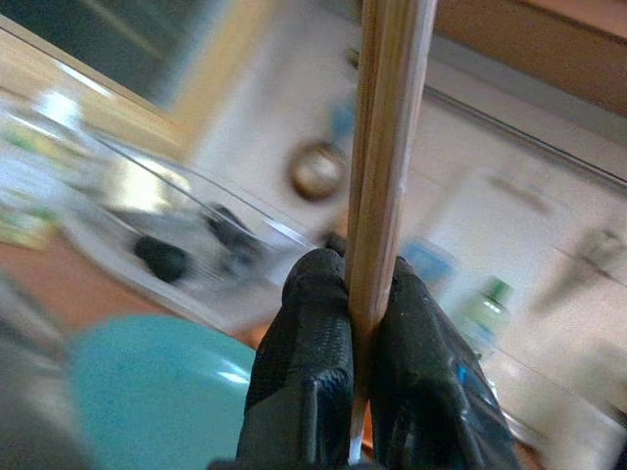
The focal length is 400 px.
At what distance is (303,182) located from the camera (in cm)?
86.4

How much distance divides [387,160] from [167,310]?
1.394 feet

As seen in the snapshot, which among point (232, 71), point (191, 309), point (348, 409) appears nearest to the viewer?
point (348, 409)

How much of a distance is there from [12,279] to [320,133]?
2.128 ft

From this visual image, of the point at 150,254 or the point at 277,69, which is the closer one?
the point at 150,254

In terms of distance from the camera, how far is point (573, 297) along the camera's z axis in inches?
29.84

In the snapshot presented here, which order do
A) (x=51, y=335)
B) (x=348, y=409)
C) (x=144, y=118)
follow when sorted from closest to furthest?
(x=348, y=409)
(x=51, y=335)
(x=144, y=118)

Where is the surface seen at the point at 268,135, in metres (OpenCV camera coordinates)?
(-0.111, -0.230, 0.895)

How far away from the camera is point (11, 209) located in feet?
1.23

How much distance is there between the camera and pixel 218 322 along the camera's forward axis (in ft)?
1.46

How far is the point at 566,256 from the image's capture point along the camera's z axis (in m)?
0.76

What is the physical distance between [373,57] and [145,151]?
28.99 inches

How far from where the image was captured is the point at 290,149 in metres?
0.88

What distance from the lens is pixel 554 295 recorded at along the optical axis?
0.77m

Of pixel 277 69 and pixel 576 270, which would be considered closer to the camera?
pixel 576 270

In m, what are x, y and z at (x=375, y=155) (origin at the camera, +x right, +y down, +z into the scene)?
(0.009, -0.013, 0.064)

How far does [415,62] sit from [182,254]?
1.436ft

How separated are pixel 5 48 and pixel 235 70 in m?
0.44

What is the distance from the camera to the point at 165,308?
1.445ft

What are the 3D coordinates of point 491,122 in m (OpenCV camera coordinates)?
(0.352, -0.233, 0.800)

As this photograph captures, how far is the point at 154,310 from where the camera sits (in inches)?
16.79

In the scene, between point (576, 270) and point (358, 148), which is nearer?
point (358, 148)

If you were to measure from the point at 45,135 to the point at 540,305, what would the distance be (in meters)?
0.83
